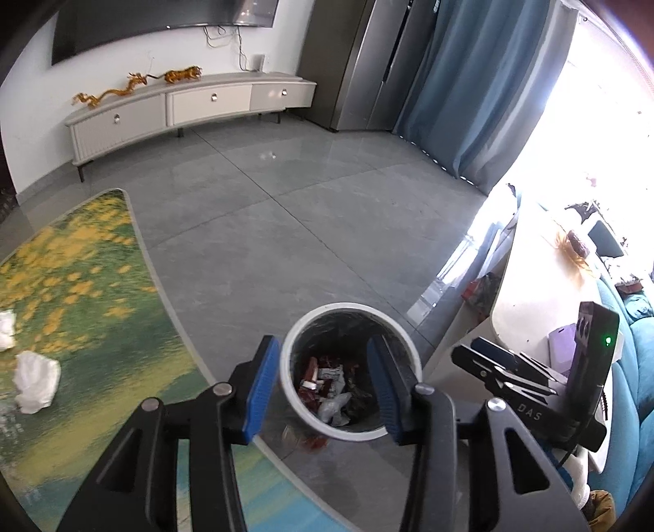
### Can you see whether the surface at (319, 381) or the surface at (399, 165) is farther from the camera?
The surface at (399, 165)

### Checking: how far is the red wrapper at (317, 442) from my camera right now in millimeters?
501 millimetres

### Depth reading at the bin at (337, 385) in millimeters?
484 millimetres

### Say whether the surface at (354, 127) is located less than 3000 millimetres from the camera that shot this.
Yes

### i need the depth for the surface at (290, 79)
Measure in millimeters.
1443 millimetres

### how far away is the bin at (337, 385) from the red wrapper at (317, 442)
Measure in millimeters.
175 millimetres

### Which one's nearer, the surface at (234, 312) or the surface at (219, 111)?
The surface at (234, 312)

